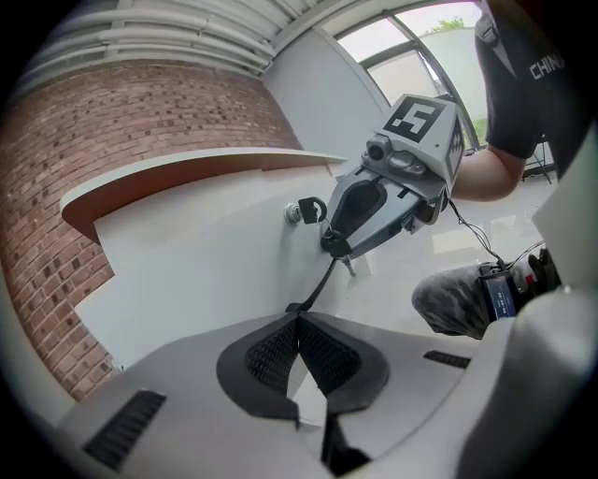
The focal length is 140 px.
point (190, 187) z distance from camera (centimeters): 17.9
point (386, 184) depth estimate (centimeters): 13.6
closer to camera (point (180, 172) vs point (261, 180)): point (180, 172)
